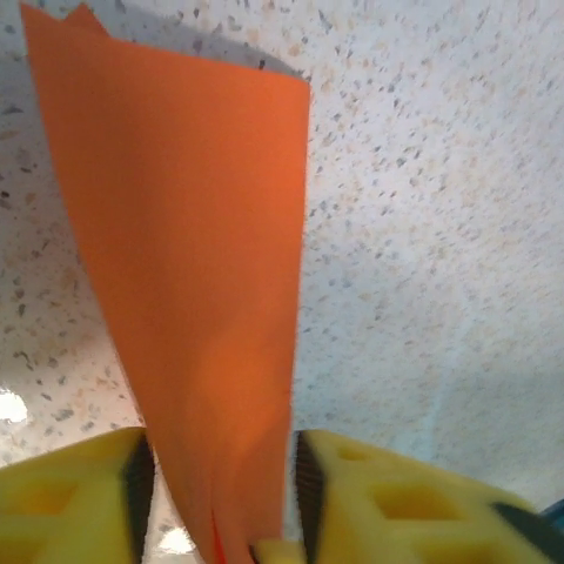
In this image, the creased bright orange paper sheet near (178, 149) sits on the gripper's left.
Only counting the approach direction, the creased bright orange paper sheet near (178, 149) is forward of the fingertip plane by 4.7 centimetres.
